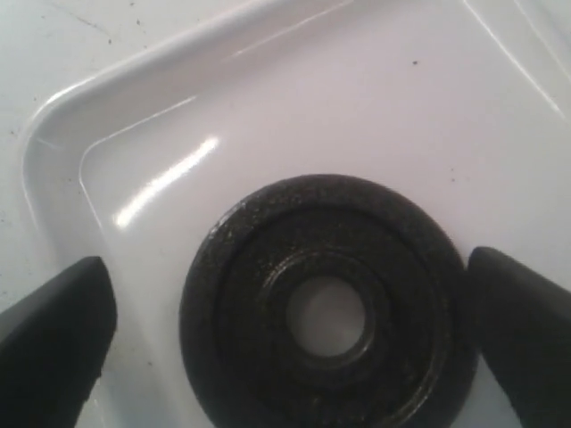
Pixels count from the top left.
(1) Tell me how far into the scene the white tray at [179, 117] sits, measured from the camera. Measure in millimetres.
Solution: 173 millimetres.
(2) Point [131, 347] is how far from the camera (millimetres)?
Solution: 152 millimetres.
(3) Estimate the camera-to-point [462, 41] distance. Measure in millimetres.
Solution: 175 millimetres.
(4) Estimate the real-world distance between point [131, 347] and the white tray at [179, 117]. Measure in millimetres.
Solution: 86 millimetres.
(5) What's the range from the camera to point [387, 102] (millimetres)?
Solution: 169 millimetres.
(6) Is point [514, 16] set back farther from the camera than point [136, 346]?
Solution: Yes.
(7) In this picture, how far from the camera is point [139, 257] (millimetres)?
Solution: 160 millimetres.
